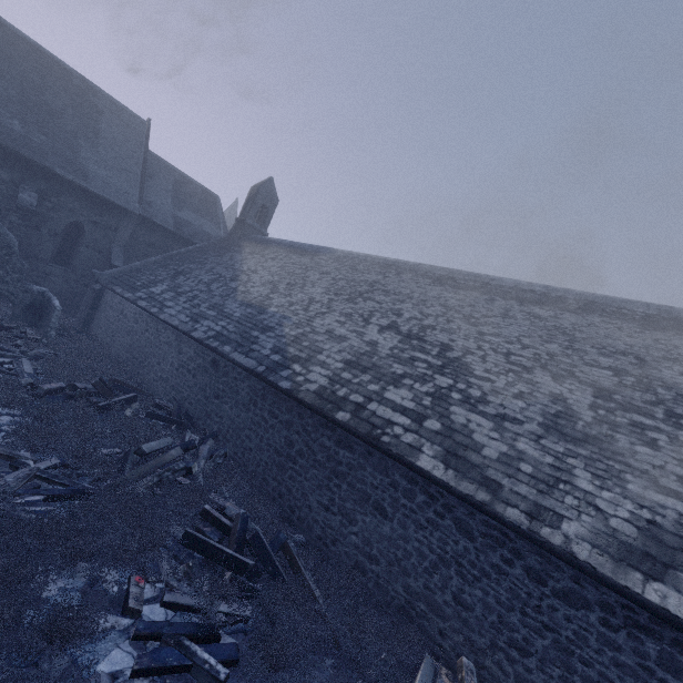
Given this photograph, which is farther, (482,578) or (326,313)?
(326,313)

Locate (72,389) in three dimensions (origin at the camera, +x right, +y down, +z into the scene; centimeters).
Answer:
(-754, 135, 1004)

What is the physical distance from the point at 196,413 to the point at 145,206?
16.4 meters

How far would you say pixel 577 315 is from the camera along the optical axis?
35.8 ft

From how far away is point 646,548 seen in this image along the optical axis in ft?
16.3

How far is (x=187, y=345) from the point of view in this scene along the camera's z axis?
1264cm

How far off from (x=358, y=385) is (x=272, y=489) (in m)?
3.33

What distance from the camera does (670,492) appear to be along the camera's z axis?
222 inches

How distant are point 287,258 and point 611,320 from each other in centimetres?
1383

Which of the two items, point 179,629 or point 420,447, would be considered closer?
point 179,629

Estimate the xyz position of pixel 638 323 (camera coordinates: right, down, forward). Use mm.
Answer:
(8613, -530, 10198)

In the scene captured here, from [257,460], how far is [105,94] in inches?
983

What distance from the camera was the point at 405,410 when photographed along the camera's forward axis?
7903mm

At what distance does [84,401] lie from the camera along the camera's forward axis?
9.74 m

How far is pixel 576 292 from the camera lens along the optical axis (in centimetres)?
1168

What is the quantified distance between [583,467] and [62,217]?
2407cm

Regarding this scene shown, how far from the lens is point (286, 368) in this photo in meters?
9.88

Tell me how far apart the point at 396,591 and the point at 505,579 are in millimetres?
1991

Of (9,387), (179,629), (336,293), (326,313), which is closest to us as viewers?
(179,629)

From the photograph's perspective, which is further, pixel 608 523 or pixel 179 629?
pixel 608 523

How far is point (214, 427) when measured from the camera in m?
10.6

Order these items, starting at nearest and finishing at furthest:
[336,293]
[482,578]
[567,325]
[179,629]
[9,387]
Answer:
[179,629] → [482,578] → [9,387] → [567,325] → [336,293]

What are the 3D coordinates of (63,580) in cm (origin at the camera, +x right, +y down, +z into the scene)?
(-374, 322, 482)
